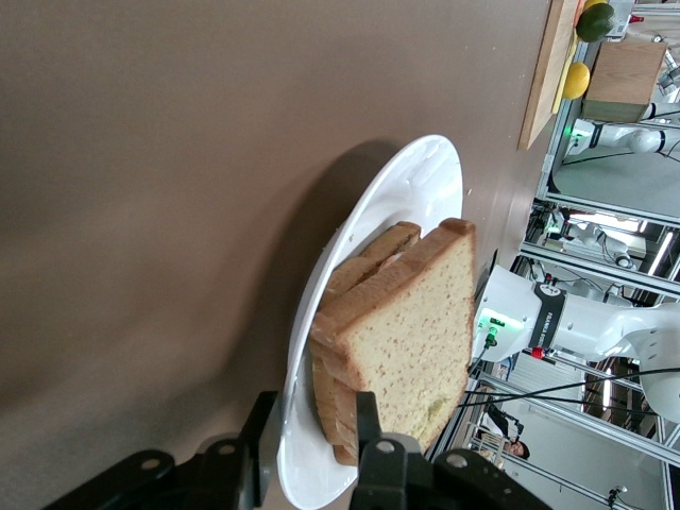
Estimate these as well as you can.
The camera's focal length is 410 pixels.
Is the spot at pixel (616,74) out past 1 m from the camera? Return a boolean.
true
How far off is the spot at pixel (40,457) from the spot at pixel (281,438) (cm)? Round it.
8 cm
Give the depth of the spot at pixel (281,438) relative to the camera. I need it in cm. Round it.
16 cm
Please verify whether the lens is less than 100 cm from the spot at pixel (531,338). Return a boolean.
true
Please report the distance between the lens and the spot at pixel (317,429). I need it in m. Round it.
0.22 m
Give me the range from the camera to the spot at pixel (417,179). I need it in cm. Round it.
24 cm
